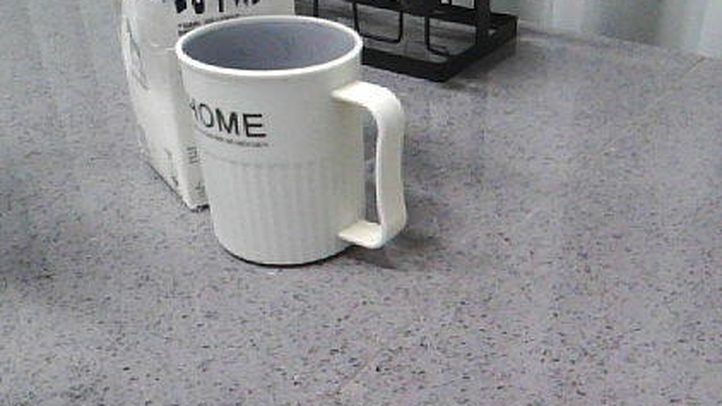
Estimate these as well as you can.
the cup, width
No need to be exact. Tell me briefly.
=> The cup: about 9cm.
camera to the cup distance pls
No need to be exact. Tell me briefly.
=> Roughly 34cm from the viewpoint.
